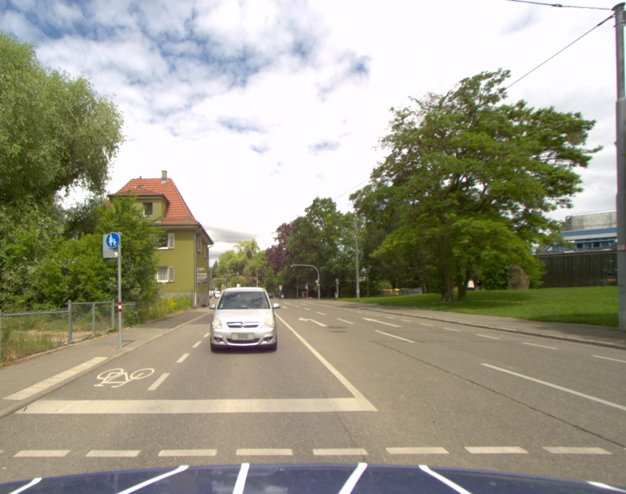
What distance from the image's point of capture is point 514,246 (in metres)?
22.7

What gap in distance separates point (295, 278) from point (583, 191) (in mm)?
52654

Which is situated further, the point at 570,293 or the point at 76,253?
the point at 570,293

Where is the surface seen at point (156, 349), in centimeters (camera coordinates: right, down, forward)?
(-443, 286, 894)

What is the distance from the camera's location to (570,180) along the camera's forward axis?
26.4 metres

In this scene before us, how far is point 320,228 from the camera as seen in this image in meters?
64.3

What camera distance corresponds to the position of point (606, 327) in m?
13.8

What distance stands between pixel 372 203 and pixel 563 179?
1153 centimetres

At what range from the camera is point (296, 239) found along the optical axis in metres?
69.4

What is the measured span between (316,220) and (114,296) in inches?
2190

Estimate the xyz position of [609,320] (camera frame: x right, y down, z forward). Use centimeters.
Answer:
(1080, 289, 1516)

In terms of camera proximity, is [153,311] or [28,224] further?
[153,311]

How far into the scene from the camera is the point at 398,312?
22996 millimetres

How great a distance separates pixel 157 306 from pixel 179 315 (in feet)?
5.30

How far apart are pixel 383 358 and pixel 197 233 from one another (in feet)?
76.1

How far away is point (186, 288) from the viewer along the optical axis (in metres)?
27.0

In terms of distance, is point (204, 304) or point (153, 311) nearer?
point (153, 311)

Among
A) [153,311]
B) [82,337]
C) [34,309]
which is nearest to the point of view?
[82,337]

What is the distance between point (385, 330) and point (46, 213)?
1738 centimetres

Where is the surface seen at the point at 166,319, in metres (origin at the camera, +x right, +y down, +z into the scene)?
(-7.89, 3.82, 17.20)

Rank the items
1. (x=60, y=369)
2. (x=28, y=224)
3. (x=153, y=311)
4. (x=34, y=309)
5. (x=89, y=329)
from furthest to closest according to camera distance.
(x=153, y=311), (x=28, y=224), (x=34, y=309), (x=89, y=329), (x=60, y=369)

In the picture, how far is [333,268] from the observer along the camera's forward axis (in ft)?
205

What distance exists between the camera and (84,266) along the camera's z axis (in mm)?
12815
